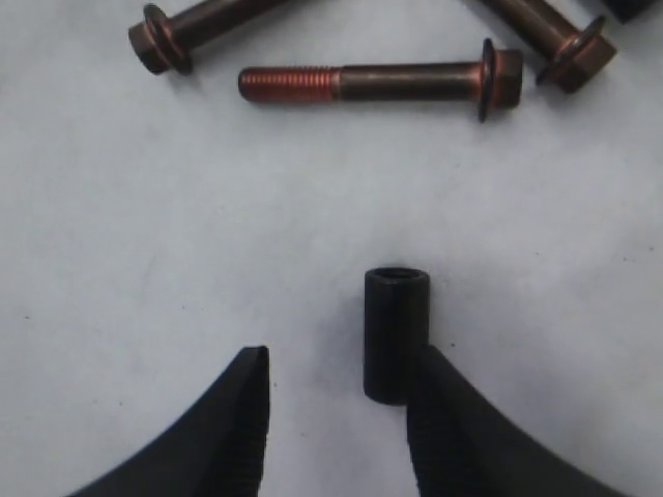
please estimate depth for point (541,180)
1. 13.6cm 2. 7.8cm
1
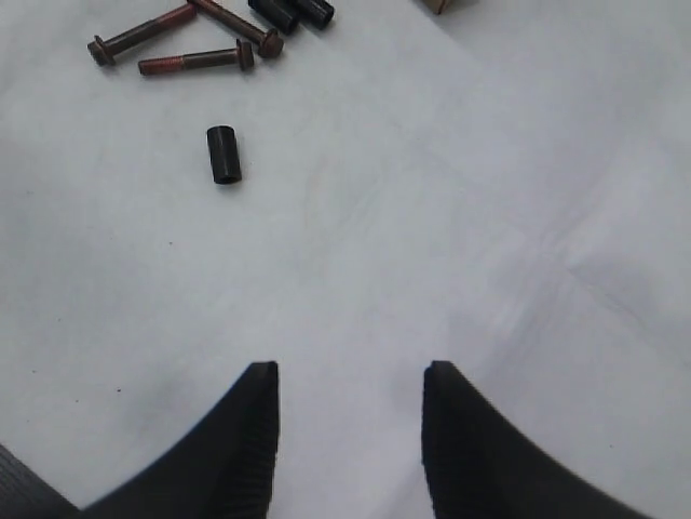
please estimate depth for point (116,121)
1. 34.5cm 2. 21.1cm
1
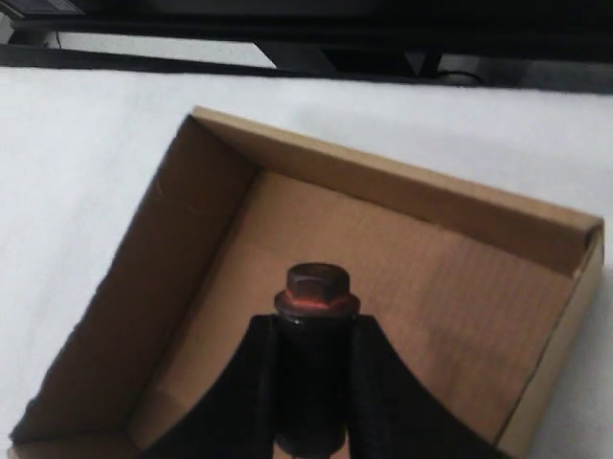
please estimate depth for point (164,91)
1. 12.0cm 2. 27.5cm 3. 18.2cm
2
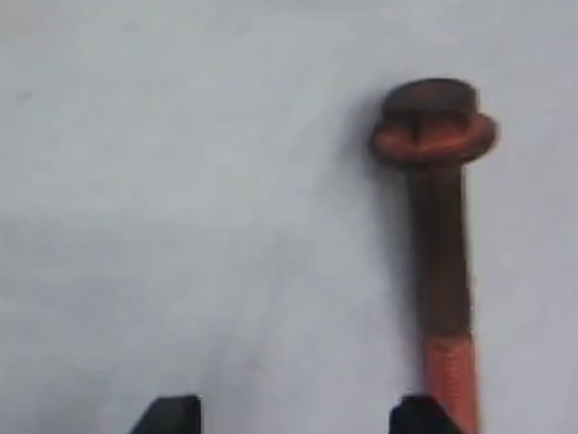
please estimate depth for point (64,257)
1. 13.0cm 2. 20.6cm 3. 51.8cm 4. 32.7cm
1
